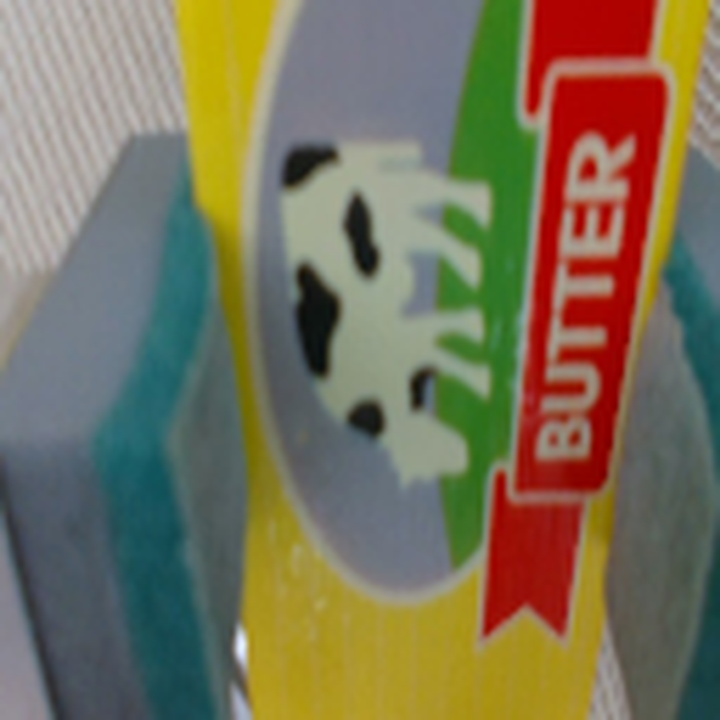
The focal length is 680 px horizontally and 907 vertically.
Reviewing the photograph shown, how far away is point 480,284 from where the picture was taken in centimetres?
6.6

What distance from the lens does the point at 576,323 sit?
0.07 meters

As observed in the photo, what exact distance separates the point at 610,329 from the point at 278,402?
0.111ft

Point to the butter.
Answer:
[424,340]

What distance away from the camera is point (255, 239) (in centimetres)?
6.6

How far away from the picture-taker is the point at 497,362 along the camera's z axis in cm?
6.9

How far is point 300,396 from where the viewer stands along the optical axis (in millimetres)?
72

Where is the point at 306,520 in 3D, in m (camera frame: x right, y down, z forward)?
(-0.006, 0.013, 0.078)

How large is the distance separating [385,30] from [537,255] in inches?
0.82

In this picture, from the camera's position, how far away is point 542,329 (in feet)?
0.22

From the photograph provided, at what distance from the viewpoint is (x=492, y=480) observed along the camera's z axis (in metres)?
0.07

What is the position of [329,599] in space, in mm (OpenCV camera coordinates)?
(-4, 21, 82)

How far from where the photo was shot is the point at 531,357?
0.07m
